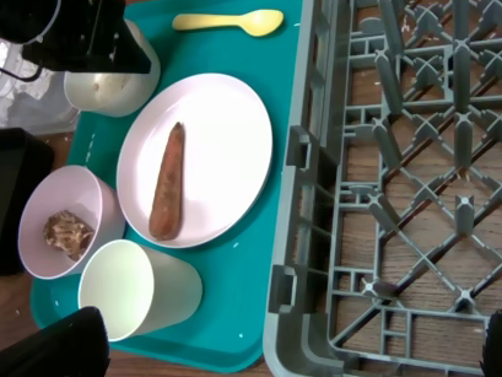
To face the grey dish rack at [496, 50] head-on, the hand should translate 170 mm to the right and 34 mm up.
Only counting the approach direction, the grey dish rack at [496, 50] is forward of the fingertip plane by 283 mm.
